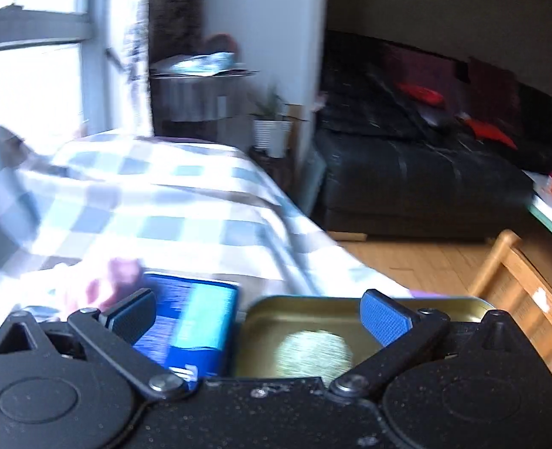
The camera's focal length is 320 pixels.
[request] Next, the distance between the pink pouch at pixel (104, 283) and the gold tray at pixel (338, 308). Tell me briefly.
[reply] Somewhere around 9.0 in.
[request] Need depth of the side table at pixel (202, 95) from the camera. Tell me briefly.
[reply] It's about 35.2 in away.
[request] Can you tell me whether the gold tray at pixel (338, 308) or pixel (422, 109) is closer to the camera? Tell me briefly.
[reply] The gold tray at pixel (338, 308) is closer to the camera.
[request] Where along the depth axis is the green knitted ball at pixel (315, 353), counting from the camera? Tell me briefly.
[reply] It's about 9.6 in away.
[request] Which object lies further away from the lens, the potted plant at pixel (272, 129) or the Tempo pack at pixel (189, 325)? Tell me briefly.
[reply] The potted plant is more distant.
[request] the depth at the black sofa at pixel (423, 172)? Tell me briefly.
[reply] Roughly 39.9 in.
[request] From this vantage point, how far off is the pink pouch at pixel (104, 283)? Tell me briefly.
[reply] It's 8.7 in away.
